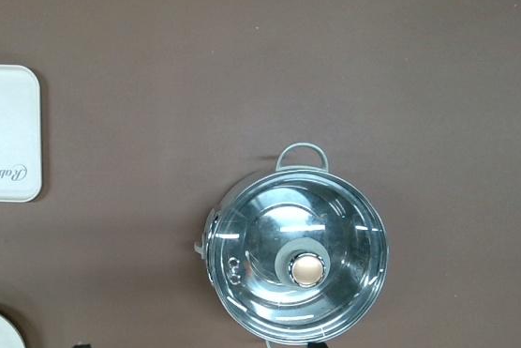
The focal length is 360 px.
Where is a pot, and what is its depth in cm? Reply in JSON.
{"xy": [293, 249], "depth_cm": 45.8}
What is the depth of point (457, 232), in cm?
62.0
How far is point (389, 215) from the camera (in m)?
0.616
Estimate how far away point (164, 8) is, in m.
0.578
